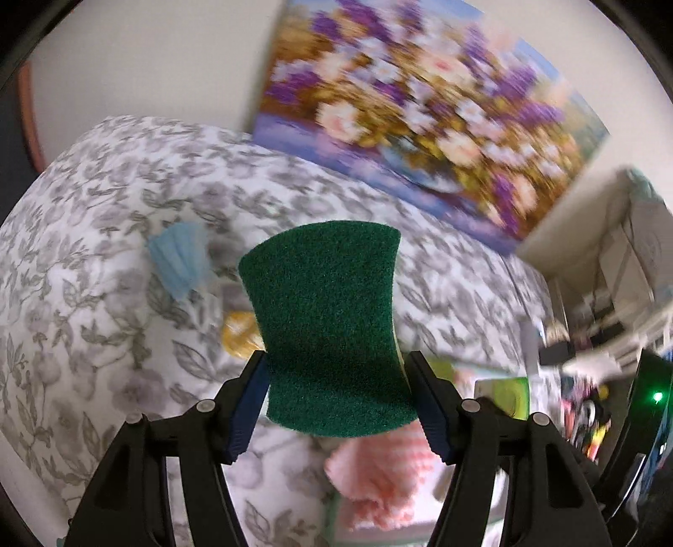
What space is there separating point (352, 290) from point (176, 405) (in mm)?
231

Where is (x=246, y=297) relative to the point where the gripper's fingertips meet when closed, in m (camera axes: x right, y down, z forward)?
(-0.102, -0.025, 0.154)

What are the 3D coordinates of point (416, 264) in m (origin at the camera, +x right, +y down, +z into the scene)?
(0.126, -0.038, 0.386)

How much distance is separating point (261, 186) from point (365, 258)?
1.116ft

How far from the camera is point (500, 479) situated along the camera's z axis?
0.25 meters

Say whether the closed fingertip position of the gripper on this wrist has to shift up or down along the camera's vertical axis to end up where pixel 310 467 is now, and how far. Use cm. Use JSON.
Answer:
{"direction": "down", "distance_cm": 14.7}

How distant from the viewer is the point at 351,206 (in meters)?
0.40

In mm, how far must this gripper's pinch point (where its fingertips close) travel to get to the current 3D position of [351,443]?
124

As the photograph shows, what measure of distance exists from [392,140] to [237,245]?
11.77 inches

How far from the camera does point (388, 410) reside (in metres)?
0.10

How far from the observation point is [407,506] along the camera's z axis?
18.9 cm

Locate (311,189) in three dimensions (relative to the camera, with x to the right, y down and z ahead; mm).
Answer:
(-38, -162, 397)

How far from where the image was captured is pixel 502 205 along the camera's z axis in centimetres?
40.3

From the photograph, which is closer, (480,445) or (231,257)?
(480,445)

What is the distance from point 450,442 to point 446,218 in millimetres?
476

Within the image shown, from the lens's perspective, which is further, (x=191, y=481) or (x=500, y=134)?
(x=500, y=134)

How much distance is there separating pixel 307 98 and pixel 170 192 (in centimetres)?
26.7

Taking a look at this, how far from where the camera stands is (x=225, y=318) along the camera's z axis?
0.873 ft

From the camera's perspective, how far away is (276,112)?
36.9 centimetres

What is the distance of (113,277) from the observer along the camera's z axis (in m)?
0.24

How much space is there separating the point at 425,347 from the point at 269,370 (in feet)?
0.86

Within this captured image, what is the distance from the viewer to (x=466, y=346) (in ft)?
1.13

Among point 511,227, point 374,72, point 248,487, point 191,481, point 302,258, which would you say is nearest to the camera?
point 191,481

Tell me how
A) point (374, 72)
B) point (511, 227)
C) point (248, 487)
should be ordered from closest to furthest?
point (248, 487)
point (374, 72)
point (511, 227)

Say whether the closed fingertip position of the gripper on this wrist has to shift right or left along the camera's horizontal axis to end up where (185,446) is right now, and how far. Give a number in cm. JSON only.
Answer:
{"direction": "left", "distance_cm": 4.2}

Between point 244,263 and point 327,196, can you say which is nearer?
point 244,263

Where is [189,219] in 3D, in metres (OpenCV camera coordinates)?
(-0.203, -0.097, 0.308)
